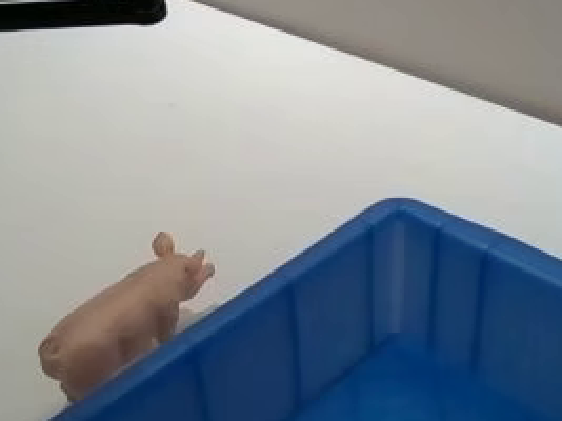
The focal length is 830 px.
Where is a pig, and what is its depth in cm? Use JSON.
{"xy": [129, 316], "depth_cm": 34.1}
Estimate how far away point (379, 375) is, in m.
0.362
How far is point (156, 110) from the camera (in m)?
0.568
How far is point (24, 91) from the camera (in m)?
0.599
